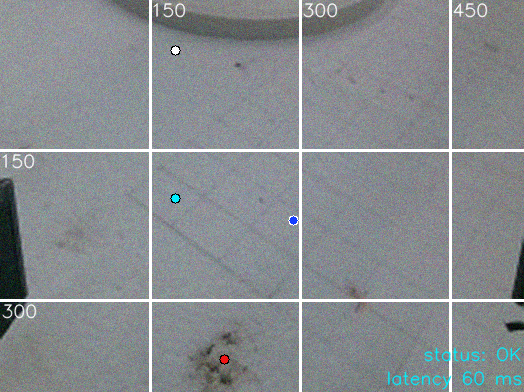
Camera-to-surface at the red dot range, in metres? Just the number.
0.17

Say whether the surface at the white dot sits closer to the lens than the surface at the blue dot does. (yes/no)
no

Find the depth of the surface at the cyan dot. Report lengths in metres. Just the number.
0.21

